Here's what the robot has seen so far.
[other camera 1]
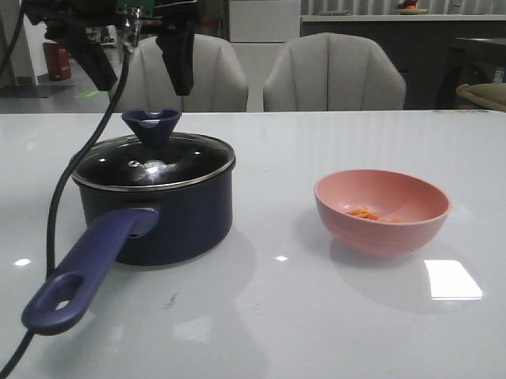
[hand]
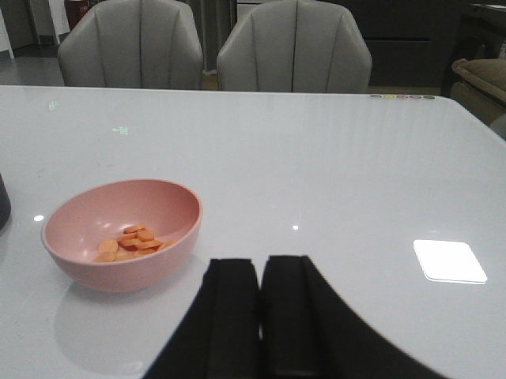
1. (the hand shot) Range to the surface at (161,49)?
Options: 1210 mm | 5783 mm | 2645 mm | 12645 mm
1210 mm
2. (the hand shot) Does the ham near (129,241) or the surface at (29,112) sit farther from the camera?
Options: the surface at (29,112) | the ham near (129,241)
the surface at (29,112)
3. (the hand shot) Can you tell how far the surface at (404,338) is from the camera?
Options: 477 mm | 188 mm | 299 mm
299 mm
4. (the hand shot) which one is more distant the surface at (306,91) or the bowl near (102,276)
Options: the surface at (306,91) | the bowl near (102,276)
the surface at (306,91)
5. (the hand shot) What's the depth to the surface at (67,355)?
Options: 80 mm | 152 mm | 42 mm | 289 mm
289 mm
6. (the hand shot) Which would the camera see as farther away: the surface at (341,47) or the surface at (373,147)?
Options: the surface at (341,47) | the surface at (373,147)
the surface at (341,47)
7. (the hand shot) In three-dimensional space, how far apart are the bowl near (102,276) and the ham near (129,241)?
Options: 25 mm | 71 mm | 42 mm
71 mm
